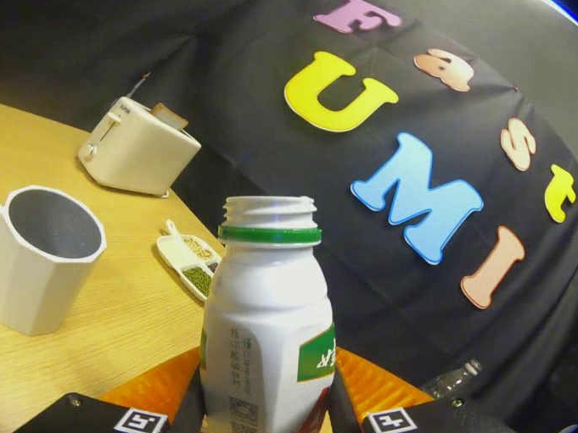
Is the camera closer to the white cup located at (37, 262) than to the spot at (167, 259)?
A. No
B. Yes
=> B
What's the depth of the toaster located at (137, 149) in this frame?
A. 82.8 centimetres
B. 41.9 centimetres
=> B
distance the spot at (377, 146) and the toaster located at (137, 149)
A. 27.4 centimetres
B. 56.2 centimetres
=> B
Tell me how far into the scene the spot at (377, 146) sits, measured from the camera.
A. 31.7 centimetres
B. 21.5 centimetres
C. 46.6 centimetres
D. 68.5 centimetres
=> D
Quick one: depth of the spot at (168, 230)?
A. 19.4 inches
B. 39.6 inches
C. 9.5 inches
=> A
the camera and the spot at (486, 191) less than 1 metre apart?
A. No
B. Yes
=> B
